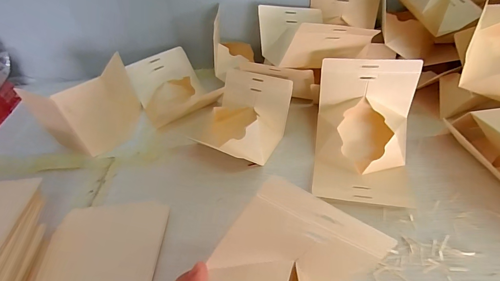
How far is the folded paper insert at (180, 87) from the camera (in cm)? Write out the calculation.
Endpoints: (150, 121), (222, 87)
Physical size: about 15.6 cm
Size in pixels = sqrt((222 - 150)^2 + (121 - 87)^2) = 80 px
Focal length: about 300 px
Depth = focal length * physical size / size in pixels = 300 * 15.6 / 80 = 58.5 cm
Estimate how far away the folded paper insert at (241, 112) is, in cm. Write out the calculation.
Endpoints: (261, 74), (228, 154)
Physical size: about 14.3 cm
Size in pixels = sqrt((261 - 228)^2 + (154 - 74)^2) = 87 px
Depth = focal length * physical size / size in pixels = 300 * 14.3 / 87 = 49.3 cm
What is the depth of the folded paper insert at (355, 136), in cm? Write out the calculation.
Endpoints: (366, 59), (366, 203)
Physical size: about 19.1 cm
Size in pixels = 203 - 59 = 144 px
Depth = focal length * physical size / size in pixels = 300 * 19.1 / 144 = 39.8 cm
